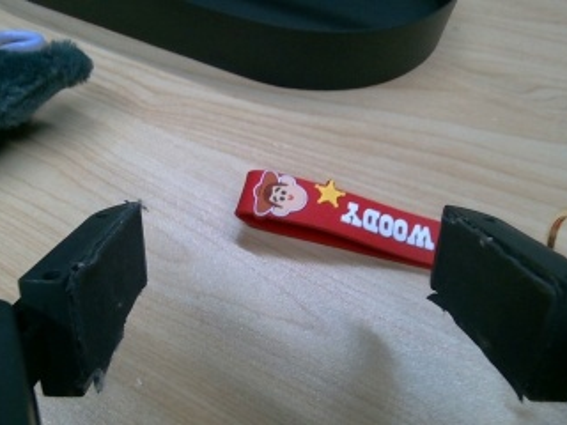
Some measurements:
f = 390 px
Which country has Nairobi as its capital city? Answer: Nairobi is the capital of Kenya.
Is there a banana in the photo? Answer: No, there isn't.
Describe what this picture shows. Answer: A close view of a wooden-looking surface shows a red strap with a cartoon cowboy face lying between two dark gripper jaws, with part of a black tray-like object behind it and something dark and fuzzy at the left.
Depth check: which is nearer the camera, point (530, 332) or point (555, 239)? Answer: point (530, 332)
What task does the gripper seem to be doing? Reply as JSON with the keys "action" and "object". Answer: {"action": "reaching to pick up", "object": "red strap"}
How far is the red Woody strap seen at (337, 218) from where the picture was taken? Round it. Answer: 13 cm
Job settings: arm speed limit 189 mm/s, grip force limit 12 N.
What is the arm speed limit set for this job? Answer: 189 mm/s
